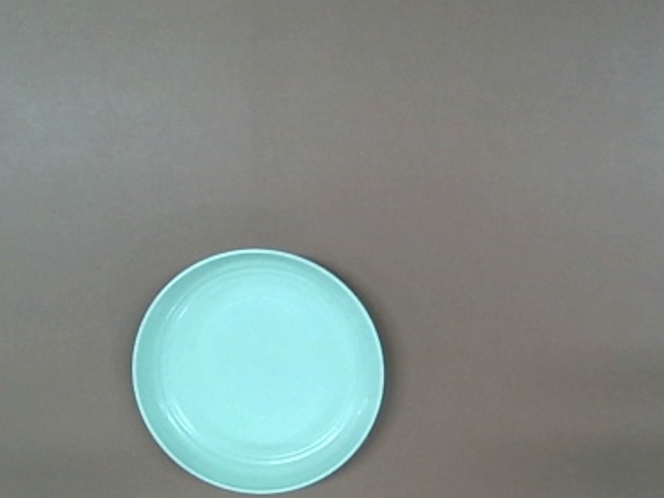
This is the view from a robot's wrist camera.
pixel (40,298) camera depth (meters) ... 0.583
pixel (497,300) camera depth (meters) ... 0.552
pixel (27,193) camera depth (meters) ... 0.578
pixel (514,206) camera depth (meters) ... 0.547
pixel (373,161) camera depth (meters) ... 0.554
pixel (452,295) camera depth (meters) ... 0.555
